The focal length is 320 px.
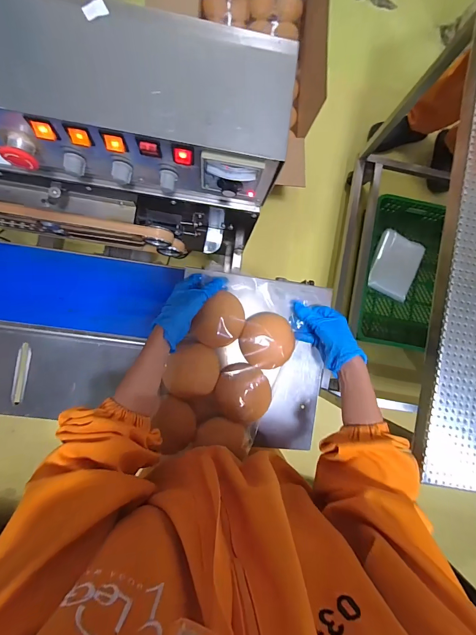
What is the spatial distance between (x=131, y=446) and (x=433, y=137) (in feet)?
5.93

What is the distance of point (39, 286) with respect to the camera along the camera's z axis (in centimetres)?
84.2

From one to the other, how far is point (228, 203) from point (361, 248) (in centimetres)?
96.8

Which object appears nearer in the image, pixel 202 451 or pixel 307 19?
pixel 202 451

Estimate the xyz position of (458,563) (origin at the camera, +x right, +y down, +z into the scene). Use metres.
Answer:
(1.363, 1.520, 1.960)

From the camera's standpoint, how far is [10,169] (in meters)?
0.45

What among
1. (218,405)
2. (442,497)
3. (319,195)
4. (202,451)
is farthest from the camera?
(442,497)

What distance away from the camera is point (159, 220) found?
20.09 inches

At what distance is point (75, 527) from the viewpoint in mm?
277

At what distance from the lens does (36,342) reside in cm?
56.0

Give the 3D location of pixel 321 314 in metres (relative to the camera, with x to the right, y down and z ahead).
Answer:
(0.145, -0.005, 0.552)

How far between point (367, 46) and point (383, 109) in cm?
27.7

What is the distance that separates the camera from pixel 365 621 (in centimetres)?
22.4

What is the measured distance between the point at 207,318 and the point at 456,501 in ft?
7.91

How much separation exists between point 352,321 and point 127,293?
0.84 m

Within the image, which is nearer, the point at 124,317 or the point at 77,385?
the point at 77,385

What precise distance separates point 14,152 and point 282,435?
1.915 ft

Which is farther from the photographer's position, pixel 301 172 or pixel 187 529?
pixel 301 172

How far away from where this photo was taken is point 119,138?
0.35 meters

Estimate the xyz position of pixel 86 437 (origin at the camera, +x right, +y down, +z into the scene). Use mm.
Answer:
(-173, 137, 362)

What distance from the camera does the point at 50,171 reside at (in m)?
0.44

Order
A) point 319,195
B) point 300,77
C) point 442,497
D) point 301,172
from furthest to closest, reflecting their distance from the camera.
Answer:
point 442,497 → point 319,195 → point 300,77 → point 301,172

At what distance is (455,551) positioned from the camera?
1.98 metres
